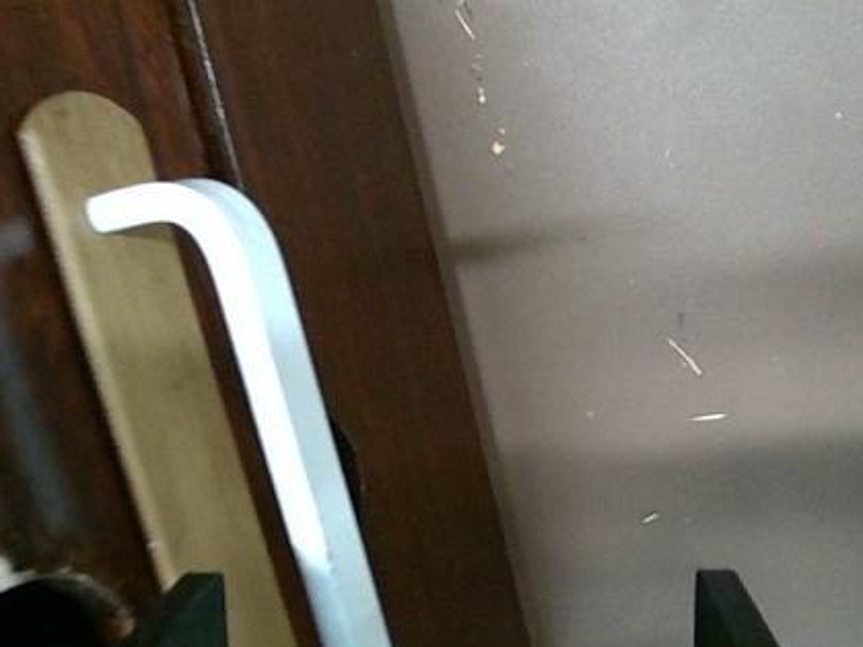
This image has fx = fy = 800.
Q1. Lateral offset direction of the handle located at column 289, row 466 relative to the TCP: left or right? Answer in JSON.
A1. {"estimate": "left"}

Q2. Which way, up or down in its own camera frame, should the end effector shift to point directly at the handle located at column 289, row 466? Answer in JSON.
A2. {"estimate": "up"}

